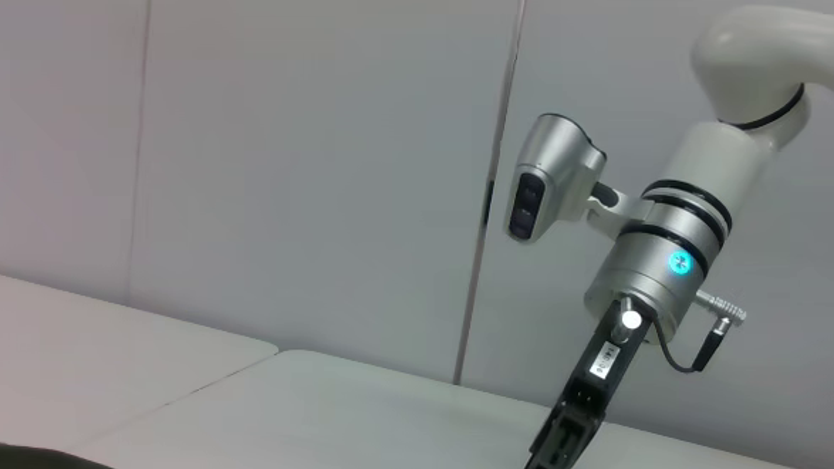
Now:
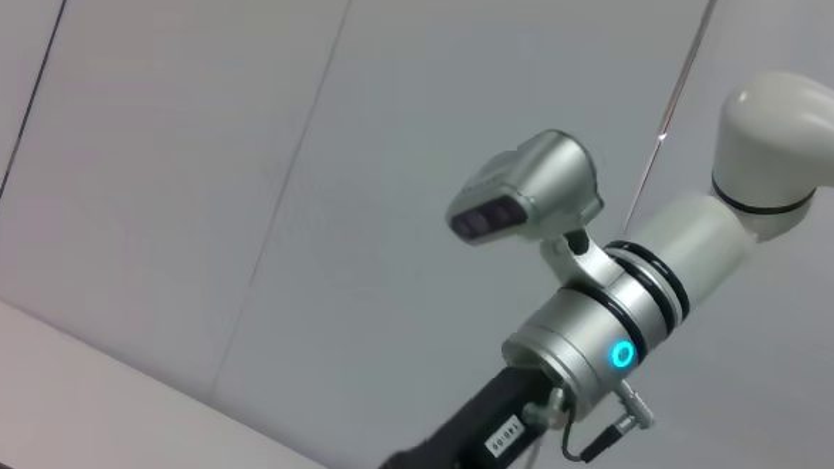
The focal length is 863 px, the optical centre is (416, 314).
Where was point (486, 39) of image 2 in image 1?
out of view
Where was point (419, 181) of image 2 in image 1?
[291, 12]
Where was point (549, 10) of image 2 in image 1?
out of view
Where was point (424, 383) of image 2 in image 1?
[347, 232]
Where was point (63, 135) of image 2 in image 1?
out of view
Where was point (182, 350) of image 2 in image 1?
[84, 254]
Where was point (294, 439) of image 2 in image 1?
[228, 320]
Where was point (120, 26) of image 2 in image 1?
out of view
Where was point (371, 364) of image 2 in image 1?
[288, 225]
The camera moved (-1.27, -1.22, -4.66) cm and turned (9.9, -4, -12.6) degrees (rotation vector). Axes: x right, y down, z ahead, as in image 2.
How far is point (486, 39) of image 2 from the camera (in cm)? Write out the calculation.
Same point in image 1: out of view, so can't triangulate
Depth ~ 89.1 cm
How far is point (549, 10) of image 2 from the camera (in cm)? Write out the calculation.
Same point in image 1: out of view, so can't triangulate
Depth ~ 87.3 cm
